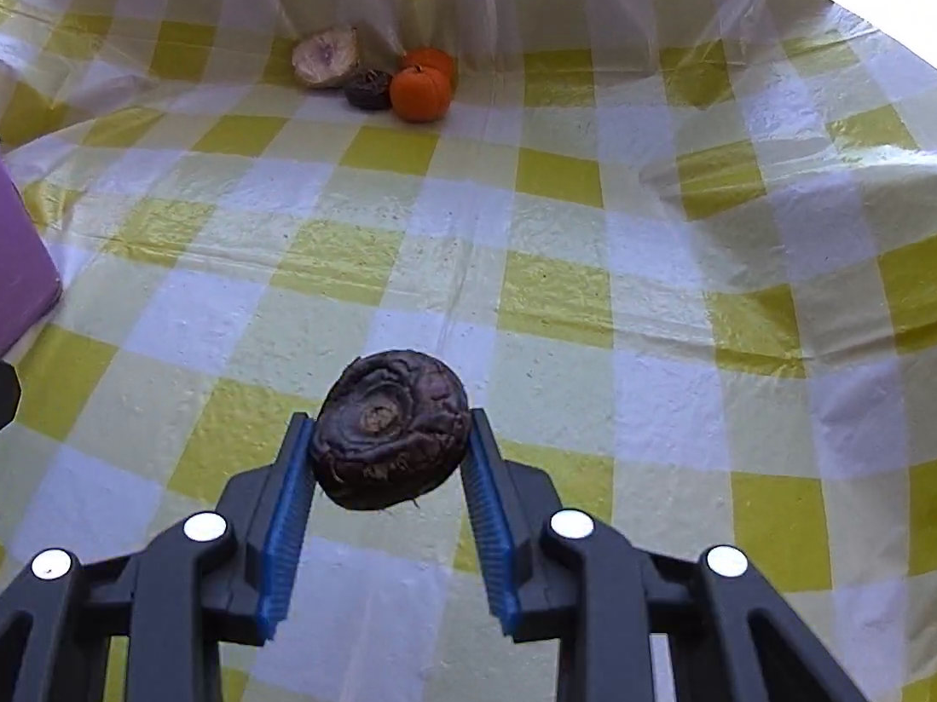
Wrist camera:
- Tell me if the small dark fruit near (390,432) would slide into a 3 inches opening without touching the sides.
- Yes
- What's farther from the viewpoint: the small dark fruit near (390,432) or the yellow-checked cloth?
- Ranking the small dark fruit near (390,432) and the yellow-checked cloth by depth, the farther comes out as the yellow-checked cloth.
